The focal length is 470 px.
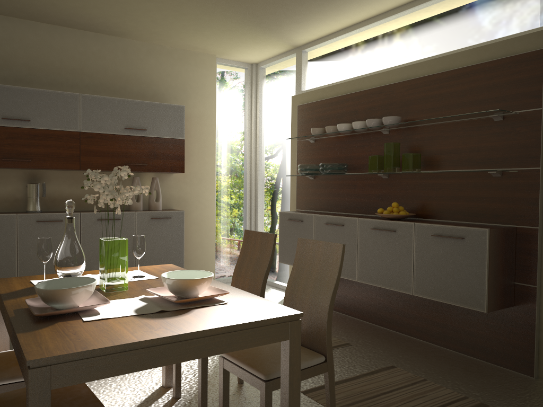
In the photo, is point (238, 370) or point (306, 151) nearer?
point (238, 370)

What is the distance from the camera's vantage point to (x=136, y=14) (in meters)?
4.64

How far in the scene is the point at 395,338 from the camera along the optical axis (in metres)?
4.07

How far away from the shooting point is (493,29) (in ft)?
11.9

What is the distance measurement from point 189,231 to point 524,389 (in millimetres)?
4018

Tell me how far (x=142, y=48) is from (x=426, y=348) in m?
4.42

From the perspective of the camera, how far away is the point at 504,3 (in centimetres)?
356

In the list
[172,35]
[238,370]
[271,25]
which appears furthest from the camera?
[172,35]

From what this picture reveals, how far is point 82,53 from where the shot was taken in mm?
5151

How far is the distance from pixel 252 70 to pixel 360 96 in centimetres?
231

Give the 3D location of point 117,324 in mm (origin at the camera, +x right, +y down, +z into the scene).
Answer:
(-561, 441, 1711)

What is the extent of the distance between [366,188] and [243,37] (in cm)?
227

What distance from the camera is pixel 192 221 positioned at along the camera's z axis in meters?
5.95

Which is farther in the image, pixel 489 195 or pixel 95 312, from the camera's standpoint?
pixel 489 195

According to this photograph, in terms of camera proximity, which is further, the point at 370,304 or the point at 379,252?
the point at 370,304

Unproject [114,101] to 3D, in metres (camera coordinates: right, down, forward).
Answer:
(-1.68, -1.09, 5.03)

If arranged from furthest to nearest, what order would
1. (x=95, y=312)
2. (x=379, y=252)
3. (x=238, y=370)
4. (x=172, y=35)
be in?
(x=172, y=35)
(x=379, y=252)
(x=238, y=370)
(x=95, y=312)

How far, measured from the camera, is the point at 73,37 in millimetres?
5096

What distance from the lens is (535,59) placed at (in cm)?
322

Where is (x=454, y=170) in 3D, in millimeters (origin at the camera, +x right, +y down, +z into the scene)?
(1457, -264, 3749)

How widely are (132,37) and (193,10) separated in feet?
3.92

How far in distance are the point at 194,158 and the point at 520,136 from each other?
3785 mm

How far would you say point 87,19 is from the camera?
15.8 ft
